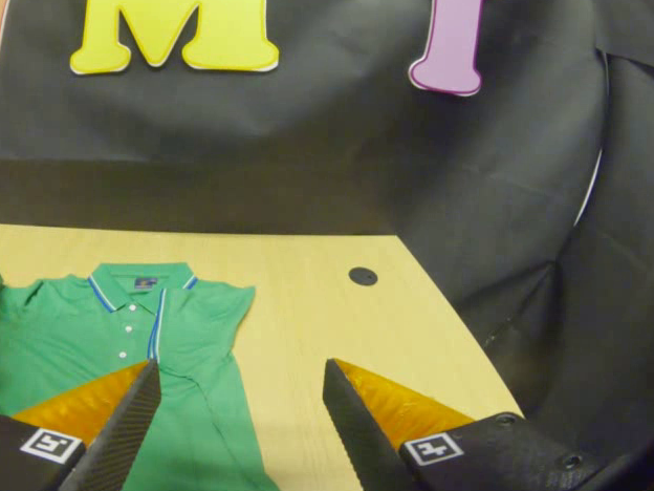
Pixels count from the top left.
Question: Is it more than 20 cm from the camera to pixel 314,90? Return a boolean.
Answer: True

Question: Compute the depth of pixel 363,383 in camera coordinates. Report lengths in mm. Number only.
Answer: 129

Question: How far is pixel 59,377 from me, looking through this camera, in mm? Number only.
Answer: 264

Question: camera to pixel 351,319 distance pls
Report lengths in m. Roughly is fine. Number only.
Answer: 0.50

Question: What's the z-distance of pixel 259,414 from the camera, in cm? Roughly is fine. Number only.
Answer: 33

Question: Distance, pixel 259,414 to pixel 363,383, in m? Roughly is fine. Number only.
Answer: 0.27

